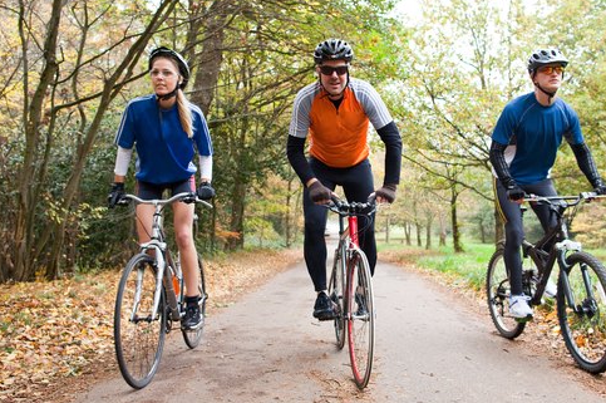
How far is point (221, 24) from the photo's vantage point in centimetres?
1072

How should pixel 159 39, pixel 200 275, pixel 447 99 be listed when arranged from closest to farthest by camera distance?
pixel 200 275
pixel 159 39
pixel 447 99

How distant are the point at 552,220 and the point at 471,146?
44.0 ft

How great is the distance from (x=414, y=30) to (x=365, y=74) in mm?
6086

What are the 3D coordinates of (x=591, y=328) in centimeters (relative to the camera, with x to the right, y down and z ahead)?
(232, 102, 414)

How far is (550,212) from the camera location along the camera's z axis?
4.44 metres

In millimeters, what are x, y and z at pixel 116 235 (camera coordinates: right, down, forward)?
(-4299, 770, 12510)

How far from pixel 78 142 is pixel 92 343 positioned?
7.49m

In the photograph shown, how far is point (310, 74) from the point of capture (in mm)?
13848

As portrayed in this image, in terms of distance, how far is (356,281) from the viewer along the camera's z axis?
3815 millimetres

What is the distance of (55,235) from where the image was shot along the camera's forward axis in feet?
30.5

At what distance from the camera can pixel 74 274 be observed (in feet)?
33.1

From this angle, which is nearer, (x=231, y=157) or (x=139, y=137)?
(x=139, y=137)

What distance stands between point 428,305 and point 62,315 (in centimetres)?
466

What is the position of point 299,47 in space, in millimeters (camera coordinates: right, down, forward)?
(-68, -2990, 10097)

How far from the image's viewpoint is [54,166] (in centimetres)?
1206

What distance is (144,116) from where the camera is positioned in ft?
13.8

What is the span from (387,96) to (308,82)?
4881 millimetres

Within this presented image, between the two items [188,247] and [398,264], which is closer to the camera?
[188,247]

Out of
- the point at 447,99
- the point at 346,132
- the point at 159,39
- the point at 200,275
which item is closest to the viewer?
the point at 346,132

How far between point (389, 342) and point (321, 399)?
1720mm

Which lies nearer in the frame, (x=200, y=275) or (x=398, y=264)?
(x=200, y=275)

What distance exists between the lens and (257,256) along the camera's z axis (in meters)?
19.8
